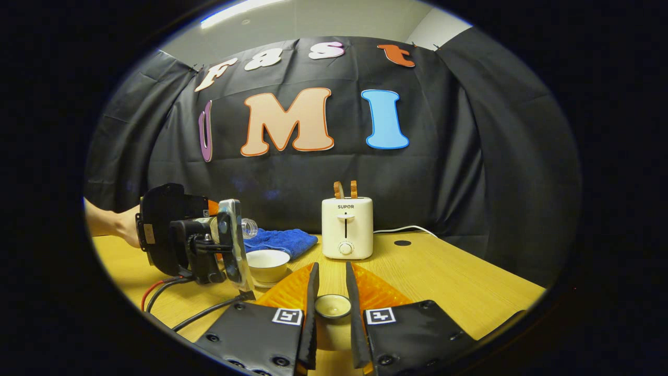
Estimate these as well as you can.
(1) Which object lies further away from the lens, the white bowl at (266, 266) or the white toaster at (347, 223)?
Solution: The white toaster
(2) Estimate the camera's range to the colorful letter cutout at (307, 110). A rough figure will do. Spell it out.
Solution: Five hundred seventy-eight millimetres
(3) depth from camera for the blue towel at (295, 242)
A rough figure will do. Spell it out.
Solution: Four hundred twenty-one millimetres
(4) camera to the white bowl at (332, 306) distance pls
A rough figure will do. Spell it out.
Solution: Ninety-one millimetres
